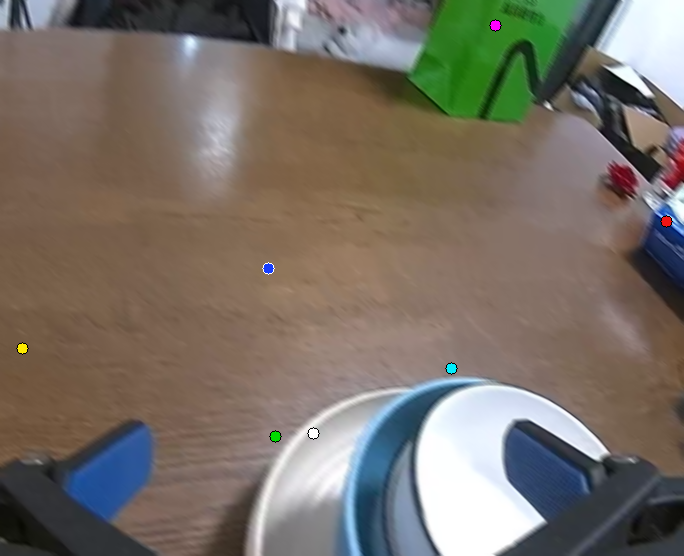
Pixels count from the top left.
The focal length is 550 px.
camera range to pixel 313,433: 26.0 cm
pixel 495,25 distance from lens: 64.1 cm
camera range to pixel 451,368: 38.3 cm
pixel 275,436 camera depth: 29.9 cm
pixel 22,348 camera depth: 27.4 cm
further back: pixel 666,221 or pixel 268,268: Pixel 666,221
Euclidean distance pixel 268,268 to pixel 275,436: 13.4 cm
